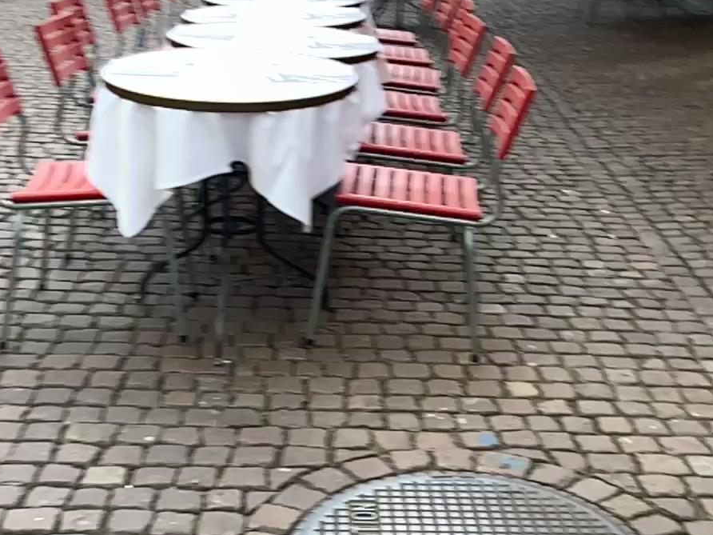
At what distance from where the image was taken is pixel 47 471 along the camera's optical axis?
2796 mm

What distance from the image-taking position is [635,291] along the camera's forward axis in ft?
13.9

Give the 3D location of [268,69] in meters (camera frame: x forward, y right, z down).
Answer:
(3.56, -0.24, -0.55)

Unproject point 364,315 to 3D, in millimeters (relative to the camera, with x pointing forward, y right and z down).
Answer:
(3921, 27, 148)

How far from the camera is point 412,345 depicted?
3.69m

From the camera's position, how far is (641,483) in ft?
9.40

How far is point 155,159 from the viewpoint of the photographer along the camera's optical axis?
3.39m

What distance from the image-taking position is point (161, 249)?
4215 millimetres

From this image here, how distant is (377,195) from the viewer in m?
3.59

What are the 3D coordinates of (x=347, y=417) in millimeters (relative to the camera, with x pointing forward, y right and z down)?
(3171, -23, 374)

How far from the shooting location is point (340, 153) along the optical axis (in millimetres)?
3554

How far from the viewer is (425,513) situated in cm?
268
